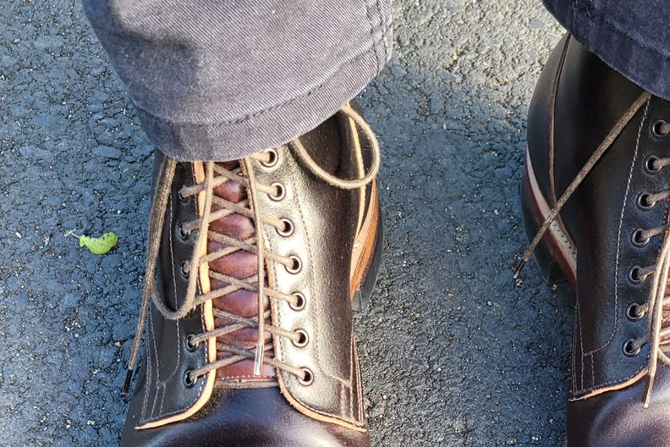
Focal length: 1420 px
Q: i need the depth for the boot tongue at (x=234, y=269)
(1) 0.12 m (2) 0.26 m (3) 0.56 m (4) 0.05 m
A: 3
